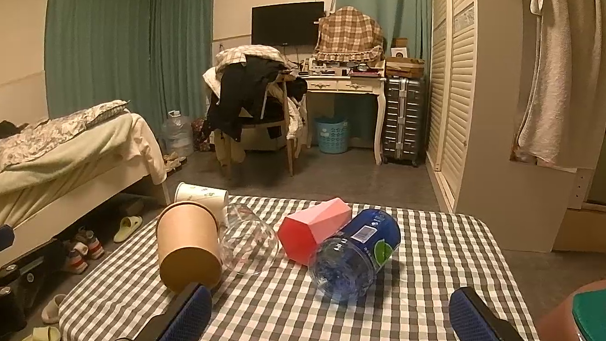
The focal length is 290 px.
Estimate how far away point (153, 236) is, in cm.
40.4
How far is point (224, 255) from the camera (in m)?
0.37
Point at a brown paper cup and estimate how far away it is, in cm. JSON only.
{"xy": [189, 248], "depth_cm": 26.9}
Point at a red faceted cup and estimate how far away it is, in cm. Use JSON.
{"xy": [316, 229], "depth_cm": 34.0}
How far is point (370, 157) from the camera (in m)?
2.49
